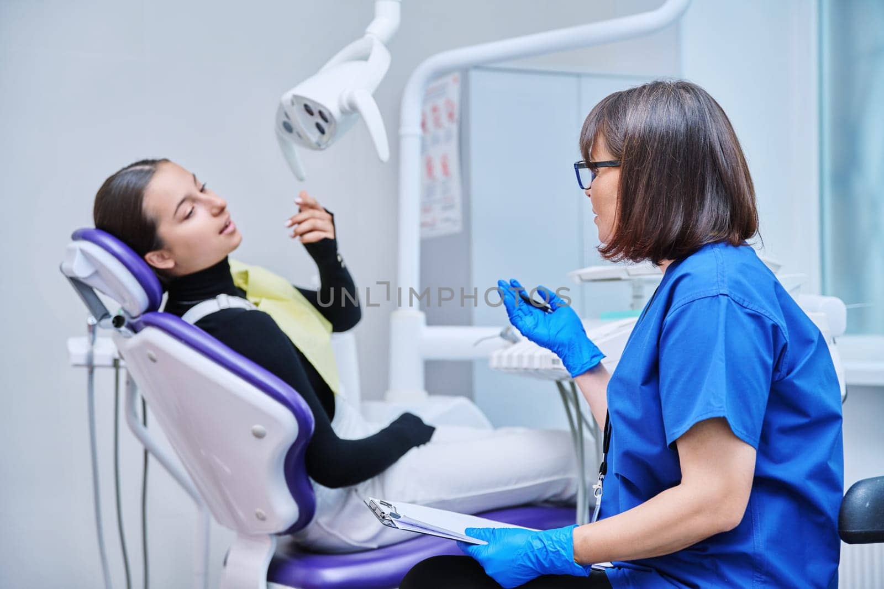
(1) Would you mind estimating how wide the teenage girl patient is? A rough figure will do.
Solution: 0.4 meters
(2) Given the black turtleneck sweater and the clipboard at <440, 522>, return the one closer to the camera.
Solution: The clipboard
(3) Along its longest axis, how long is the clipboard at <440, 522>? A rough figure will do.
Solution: 0.3 meters
